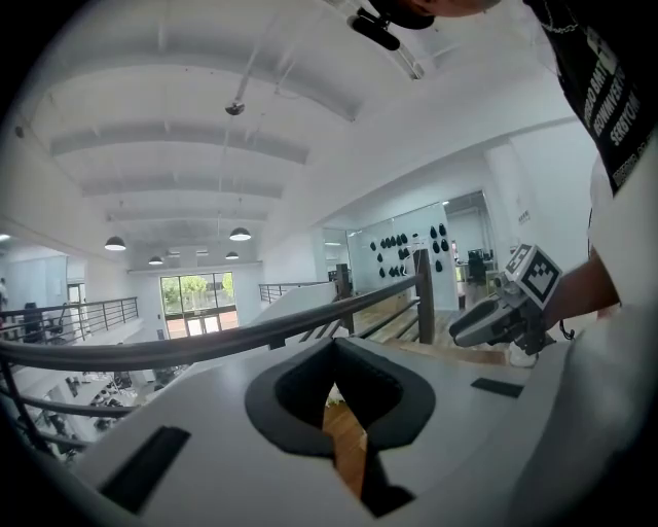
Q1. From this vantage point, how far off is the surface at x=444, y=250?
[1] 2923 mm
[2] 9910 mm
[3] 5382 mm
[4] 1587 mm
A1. [1]

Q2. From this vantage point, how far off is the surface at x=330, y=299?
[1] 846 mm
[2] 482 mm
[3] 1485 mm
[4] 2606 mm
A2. [4]

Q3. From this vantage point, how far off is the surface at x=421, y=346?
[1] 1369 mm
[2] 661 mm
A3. [2]

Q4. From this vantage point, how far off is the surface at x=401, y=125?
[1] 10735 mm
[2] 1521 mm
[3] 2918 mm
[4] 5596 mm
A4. [2]

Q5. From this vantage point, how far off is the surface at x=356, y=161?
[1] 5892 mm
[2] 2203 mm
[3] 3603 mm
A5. [2]

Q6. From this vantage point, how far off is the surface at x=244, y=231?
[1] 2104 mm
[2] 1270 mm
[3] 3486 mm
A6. [3]

